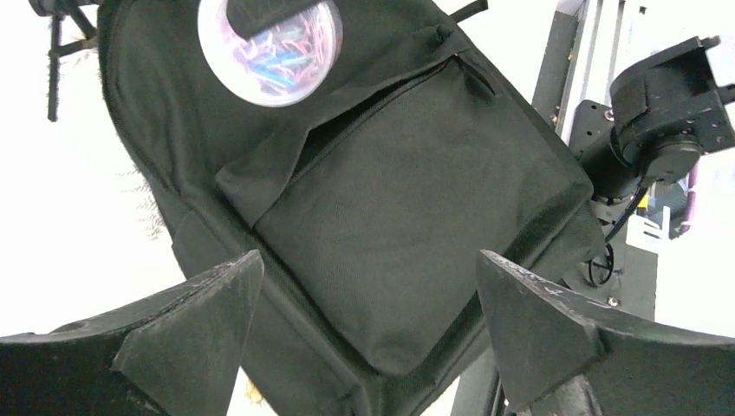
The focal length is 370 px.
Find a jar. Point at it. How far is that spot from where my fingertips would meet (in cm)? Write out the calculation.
Where the fingertips would meet: pixel (363, 259), depth ≈ 14.9 cm
Jar: pixel (269, 48), depth ≈ 15.6 cm
Forward = object depth - fingertip depth = 15.6 - 14.9 = 0.7 cm
Right of the fingertips ≈ -4.0 cm
Down from the fingertips ≈ -8.8 cm
Distance = √(forward² + right² + down²) = √(0.7² + (-4.0)² + (-8.8)²) = 9.7 cm
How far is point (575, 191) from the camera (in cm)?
31.0
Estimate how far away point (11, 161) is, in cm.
35.9
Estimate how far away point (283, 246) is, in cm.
24.4
